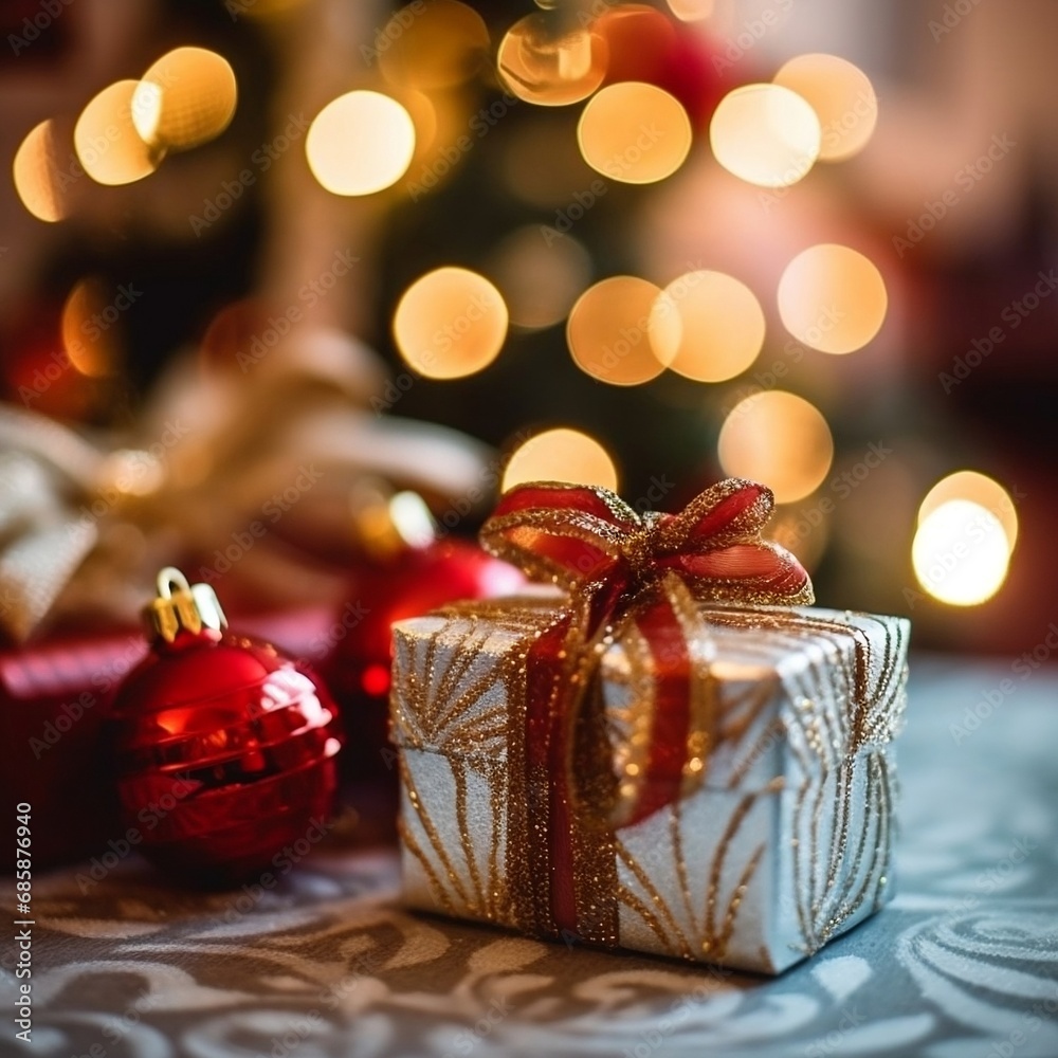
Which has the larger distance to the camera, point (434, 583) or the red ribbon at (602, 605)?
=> My answer is point (434, 583).
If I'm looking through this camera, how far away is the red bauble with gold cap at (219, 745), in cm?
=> About 50.6 centimetres from the camera.
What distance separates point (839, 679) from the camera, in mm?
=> I'd say 474 millimetres.
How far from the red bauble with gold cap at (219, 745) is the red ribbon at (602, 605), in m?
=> Somewhere around 0.104 metres.
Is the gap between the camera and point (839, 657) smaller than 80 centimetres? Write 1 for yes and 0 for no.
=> 1
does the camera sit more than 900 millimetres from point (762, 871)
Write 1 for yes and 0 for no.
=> 0
